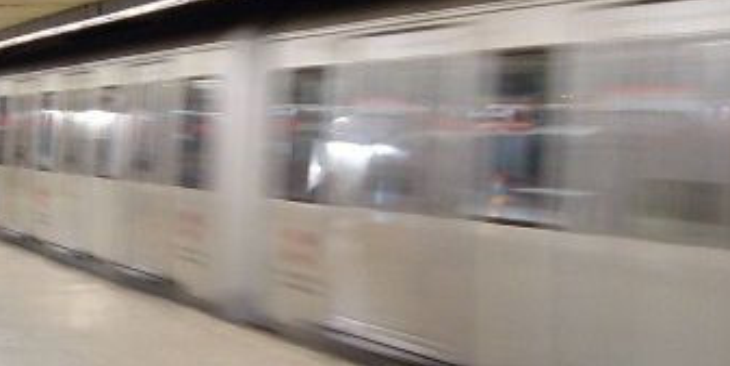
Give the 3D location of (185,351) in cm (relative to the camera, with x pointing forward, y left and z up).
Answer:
(1043, 124, -117)

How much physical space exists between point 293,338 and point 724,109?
4.97 meters

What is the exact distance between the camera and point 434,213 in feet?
29.9

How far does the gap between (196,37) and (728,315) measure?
294 inches

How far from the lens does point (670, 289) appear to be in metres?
7.00

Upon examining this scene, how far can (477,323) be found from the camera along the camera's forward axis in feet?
28.3

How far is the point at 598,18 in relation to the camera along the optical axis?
762 cm

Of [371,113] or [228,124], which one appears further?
[228,124]

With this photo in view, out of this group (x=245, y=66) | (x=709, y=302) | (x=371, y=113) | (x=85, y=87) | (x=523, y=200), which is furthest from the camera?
(x=85, y=87)

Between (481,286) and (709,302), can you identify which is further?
(481,286)

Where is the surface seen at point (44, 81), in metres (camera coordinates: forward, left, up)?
(18.67, 3.97, 1.26)

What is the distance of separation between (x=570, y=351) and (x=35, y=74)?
12.7 metres

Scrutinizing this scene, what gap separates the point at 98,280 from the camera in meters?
15.4

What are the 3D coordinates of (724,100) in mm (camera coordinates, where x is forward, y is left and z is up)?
(6739, -1560, 358)

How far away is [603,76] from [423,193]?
1927mm

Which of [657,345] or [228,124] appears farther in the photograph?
[228,124]

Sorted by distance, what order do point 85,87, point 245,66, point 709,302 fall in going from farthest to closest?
point 85,87 > point 245,66 > point 709,302

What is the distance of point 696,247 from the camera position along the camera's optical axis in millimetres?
6846

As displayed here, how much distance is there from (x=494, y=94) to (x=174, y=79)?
5589 mm

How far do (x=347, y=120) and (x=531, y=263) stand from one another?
240 cm

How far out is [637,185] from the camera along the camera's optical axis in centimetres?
732

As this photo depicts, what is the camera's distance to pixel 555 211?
26.1ft

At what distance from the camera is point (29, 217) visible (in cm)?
1983
